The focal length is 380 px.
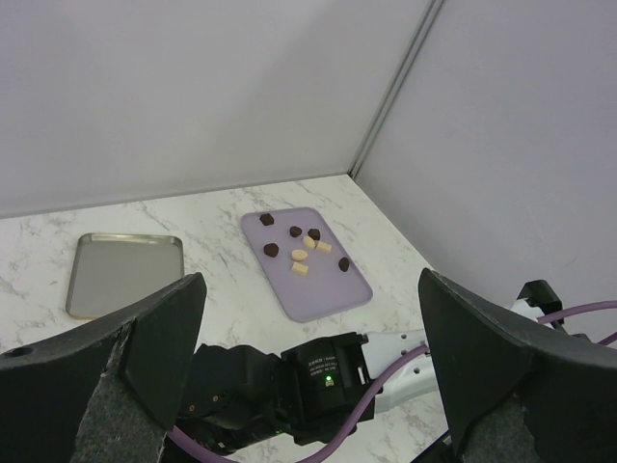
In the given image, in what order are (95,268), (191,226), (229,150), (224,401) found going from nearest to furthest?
(224,401)
(95,268)
(191,226)
(229,150)

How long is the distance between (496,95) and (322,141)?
0.443 meters

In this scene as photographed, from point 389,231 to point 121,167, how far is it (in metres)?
0.682

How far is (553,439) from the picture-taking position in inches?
2.66

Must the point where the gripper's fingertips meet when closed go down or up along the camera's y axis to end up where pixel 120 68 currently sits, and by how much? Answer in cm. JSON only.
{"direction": "up", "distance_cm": 29.8}

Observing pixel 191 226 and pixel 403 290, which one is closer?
pixel 191 226

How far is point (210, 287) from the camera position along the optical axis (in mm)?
728

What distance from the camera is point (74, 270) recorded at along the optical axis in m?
0.657

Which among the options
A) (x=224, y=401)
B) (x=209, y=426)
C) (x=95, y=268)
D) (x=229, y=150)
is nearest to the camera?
(x=224, y=401)

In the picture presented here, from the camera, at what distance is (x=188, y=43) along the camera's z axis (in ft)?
2.172

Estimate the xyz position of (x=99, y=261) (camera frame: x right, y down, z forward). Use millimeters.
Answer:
(-393, 52, 688)

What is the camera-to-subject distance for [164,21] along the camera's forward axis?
2.019ft

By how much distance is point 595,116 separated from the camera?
711 millimetres

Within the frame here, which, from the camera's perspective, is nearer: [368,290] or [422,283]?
[422,283]

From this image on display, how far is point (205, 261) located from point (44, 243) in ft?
0.939

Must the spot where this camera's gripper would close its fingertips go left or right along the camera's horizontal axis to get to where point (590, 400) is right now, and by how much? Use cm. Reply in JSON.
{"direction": "right", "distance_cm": 4.4}

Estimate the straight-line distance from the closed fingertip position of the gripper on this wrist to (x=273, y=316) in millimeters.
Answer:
603

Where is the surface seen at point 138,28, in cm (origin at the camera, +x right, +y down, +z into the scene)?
(-28.3, -33.0, 60.1)

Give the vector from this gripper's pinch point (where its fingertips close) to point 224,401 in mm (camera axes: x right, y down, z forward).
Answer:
(-67, 110, 137)

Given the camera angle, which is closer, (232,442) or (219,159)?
(232,442)

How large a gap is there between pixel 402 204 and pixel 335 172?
233 mm

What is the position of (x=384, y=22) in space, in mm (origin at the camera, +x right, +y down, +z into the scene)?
(162, -488, 866)

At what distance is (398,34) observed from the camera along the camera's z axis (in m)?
0.917

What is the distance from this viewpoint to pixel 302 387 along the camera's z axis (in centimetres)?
33.7

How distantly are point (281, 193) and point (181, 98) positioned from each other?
0.362m

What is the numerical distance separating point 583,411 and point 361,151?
3.796 feet

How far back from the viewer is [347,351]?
1.138 ft
